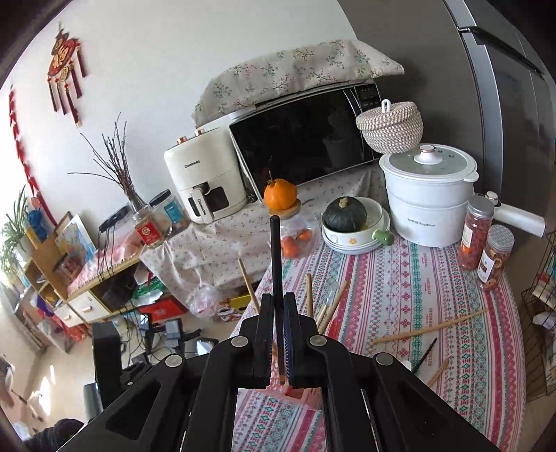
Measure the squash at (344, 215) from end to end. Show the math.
True span ≈ 8.0 cm
Edge pixels: (344, 196), (344, 232)
Span in pixels = 232 - 196 = 36 px
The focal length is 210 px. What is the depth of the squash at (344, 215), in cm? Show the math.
Distance from the camera = focal length · true span / span in pixels = 210 · 8.0 / 36 = 46.7 cm
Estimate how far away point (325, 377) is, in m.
0.061
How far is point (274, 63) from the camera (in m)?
0.397
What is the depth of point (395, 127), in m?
0.365
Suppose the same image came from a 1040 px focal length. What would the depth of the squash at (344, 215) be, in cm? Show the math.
Distance from the camera = focal length · true span / span in pixels = 1040 · 8.0 / 36 = 231.1 cm
